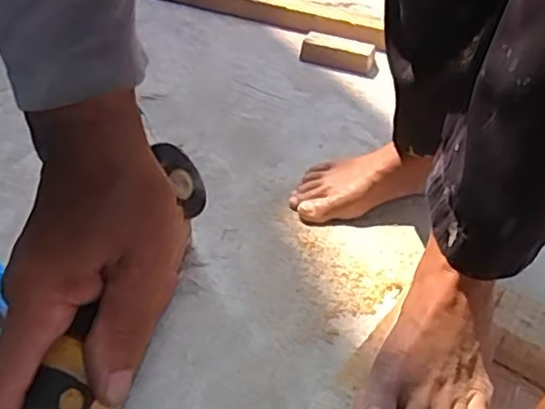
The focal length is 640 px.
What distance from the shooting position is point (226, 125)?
89.8 centimetres

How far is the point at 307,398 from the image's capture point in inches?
20.36

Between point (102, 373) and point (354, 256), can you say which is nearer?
point (102, 373)

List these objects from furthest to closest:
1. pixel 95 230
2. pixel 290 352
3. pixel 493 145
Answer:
pixel 290 352, pixel 493 145, pixel 95 230

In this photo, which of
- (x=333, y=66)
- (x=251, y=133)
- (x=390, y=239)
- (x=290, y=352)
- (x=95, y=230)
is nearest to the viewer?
(x=95, y=230)

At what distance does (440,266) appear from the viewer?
1.602 feet

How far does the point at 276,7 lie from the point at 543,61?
843 millimetres

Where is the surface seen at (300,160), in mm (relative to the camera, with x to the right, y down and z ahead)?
(35, -55, 812)

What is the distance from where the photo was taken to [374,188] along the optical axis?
72.2 centimetres

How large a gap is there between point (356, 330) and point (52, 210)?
380 mm

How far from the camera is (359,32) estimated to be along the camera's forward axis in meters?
1.105

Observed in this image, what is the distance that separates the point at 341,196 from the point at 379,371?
0.289 meters

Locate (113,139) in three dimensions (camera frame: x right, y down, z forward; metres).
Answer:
(-0.068, -0.028, 0.272)

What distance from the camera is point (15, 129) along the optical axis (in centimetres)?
79.3

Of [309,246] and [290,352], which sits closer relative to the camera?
[290,352]

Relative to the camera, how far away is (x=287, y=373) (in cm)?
53.5

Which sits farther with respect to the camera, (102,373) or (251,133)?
(251,133)

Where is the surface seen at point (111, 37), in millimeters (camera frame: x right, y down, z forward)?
(-70, -73, 277)

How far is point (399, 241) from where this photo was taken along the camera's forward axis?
0.700 m

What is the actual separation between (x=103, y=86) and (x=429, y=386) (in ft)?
1.040

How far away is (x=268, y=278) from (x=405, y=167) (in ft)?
0.696

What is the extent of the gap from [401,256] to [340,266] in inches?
2.79

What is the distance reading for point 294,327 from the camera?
580 mm
